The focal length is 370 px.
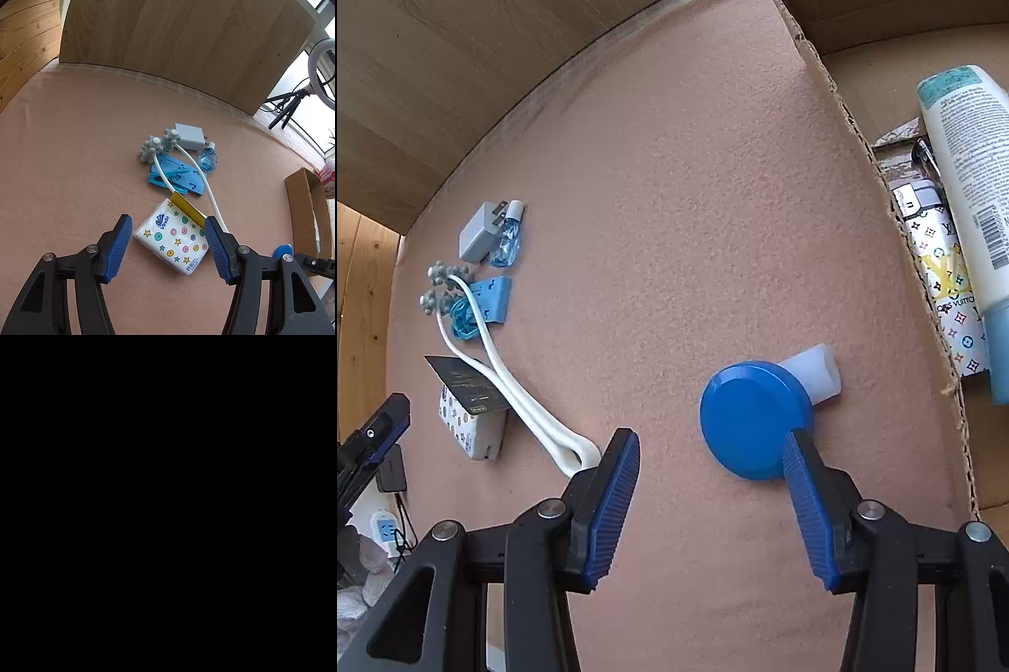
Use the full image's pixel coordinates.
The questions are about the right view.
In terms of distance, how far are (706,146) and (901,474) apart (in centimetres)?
19.3

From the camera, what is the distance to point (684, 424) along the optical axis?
178mm

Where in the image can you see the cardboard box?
(889, 0)

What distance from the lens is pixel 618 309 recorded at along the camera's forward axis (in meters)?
0.210

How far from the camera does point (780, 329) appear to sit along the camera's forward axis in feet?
0.522

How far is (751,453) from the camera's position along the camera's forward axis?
142 millimetres

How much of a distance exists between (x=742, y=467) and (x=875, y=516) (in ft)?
0.262

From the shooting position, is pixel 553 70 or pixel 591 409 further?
pixel 553 70

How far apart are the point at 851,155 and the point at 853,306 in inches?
2.98

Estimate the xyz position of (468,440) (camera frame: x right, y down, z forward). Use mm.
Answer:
(-153, 76, 239)

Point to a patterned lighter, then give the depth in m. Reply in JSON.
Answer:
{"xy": [944, 283], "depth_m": 0.108}

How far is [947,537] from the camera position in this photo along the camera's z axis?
59 mm

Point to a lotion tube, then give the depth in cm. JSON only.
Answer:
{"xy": [1004, 211], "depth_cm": 7.5}

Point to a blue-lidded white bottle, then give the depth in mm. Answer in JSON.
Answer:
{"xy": [756, 417], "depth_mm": 139}

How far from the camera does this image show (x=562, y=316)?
0.235 metres

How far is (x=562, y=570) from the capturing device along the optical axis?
0.207 feet

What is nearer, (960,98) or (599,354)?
(960,98)

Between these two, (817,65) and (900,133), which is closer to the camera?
(817,65)

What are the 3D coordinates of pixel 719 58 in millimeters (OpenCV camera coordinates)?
(26, -186, 199)

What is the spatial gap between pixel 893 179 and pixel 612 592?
269 millimetres

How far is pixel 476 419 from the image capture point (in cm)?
23.4
